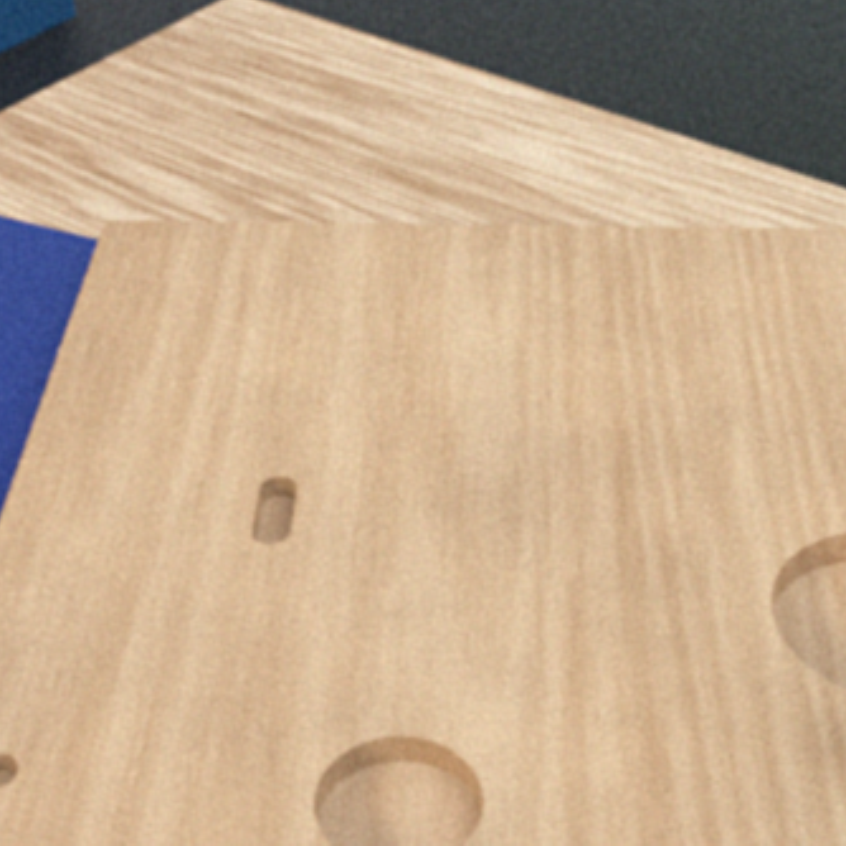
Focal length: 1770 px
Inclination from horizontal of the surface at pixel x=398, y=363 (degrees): 0°
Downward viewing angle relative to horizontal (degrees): 38°
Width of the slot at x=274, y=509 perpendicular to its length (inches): 0.3 inches
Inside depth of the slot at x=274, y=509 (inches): 0.2 inches
